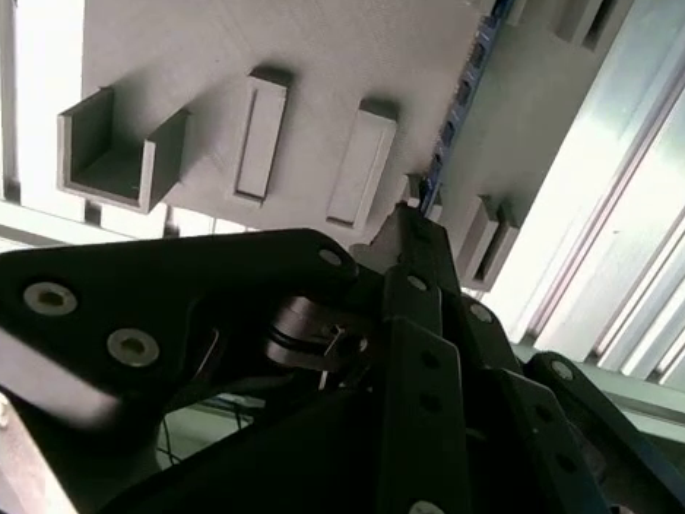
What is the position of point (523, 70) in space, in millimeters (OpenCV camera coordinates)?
(75, -77, 239)

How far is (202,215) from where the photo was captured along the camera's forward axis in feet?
0.956

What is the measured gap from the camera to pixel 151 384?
7.1 centimetres

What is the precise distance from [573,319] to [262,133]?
187 mm

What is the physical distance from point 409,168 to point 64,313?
0.204 metres

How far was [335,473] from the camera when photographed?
0.237 feet

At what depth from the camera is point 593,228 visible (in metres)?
0.276

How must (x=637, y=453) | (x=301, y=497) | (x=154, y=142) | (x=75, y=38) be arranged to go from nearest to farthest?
(x=301, y=497) → (x=637, y=453) → (x=154, y=142) → (x=75, y=38)

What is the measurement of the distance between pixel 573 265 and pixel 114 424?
0.261m

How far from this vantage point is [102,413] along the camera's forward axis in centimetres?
6.9

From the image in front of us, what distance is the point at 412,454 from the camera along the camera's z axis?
7.2cm

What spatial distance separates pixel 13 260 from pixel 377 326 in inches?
2.36

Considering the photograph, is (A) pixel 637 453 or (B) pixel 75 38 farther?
(B) pixel 75 38

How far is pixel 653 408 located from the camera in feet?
1.079

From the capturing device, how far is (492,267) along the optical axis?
0.260 metres

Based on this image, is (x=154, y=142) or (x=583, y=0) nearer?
(x=583, y=0)

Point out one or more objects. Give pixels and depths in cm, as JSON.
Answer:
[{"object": "grey tray", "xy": [345, 25], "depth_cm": 23.6}, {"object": "tabletop", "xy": [665, 200], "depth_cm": 26.6}]

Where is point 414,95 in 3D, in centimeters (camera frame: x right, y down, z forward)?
(3.1, -6.8, 24.7)
